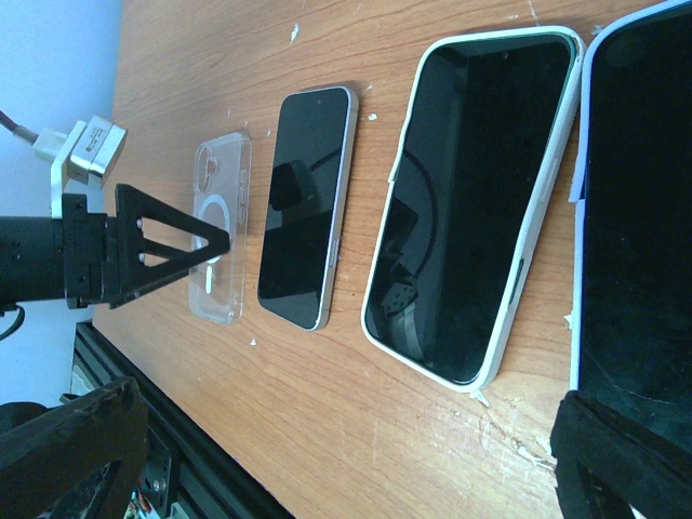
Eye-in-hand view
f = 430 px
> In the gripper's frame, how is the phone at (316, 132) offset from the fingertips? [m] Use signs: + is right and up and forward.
-0.022, +0.021, +0.195
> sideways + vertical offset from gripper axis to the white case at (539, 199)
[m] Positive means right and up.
+0.071, +0.018
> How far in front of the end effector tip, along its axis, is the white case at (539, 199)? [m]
0.084
